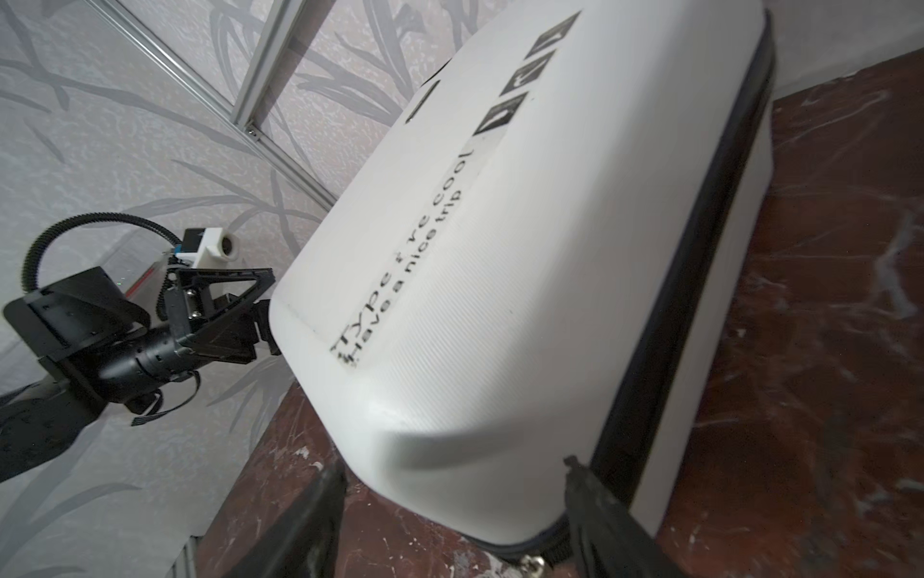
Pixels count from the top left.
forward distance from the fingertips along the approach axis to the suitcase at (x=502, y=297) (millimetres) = 37
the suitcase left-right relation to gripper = right
